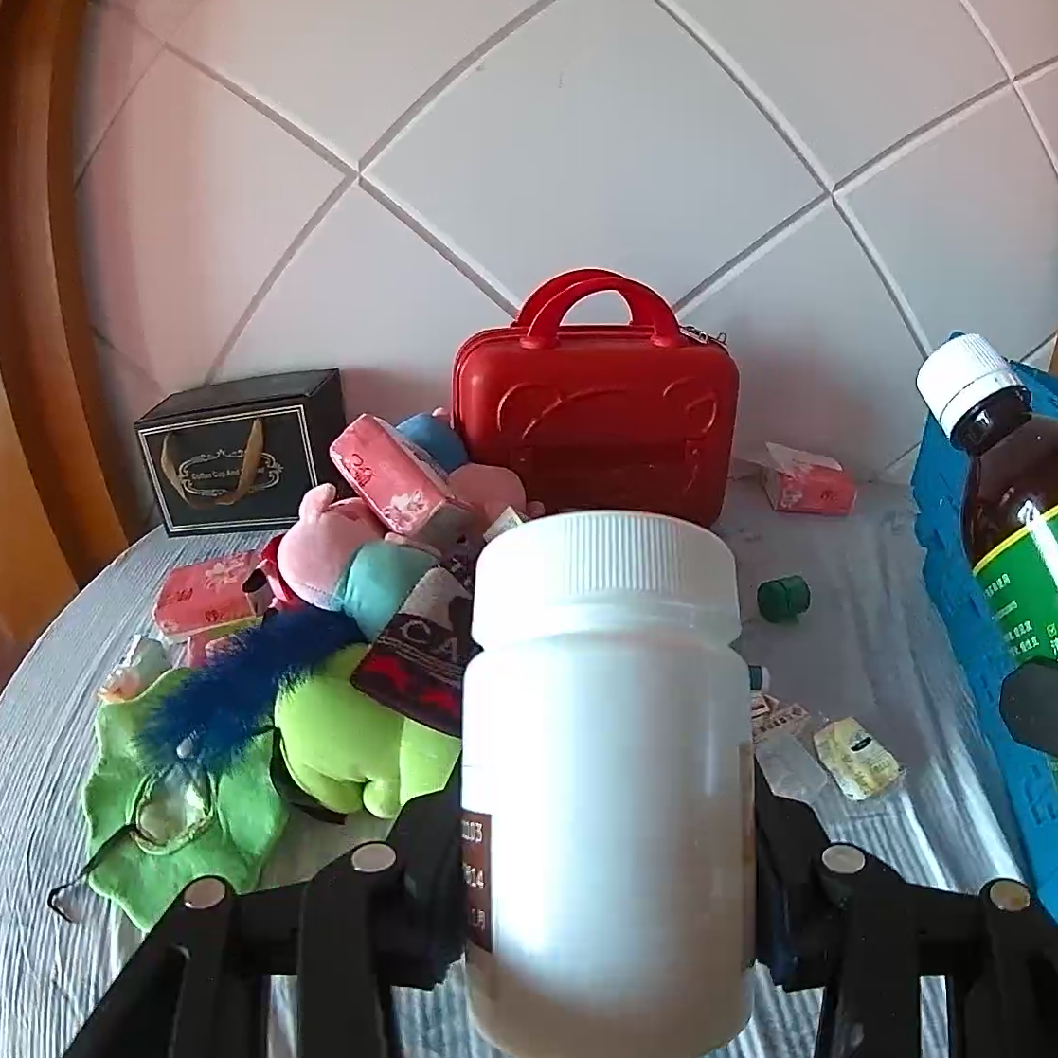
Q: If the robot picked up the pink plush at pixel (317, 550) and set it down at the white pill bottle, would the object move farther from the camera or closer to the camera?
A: Closer
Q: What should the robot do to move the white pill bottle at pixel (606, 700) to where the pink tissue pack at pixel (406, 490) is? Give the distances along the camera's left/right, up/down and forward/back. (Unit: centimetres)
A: 14.7 cm to the left, 9.5 cm up, 34.1 cm forward
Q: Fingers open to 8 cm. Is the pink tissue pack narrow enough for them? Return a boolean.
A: True
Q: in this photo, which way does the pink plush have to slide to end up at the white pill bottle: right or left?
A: Right
